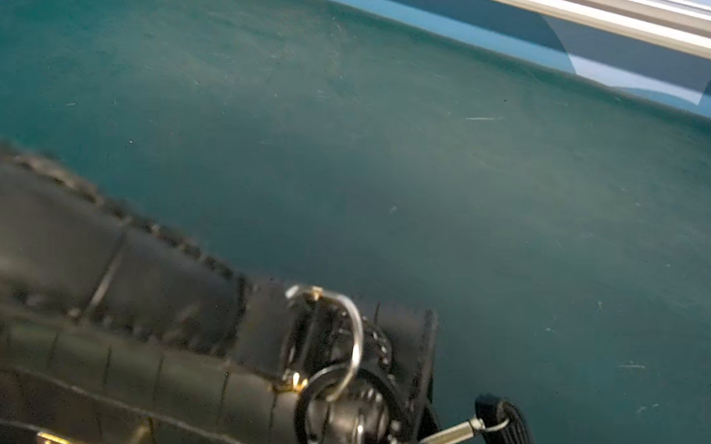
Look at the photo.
Point (422, 281) or point (272, 173): which one is nearer the camera? -> Point (422, 281)
Camera distance of point (37, 87)? -> 0.447 m
Find the depth of point (227, 216). -> 0.332 m
how far away is point (664, 364) from the camera in this shot -> 0.258 m
How much further from the lens than point (672, 267) is point (60, 131)? -> 0.089 m
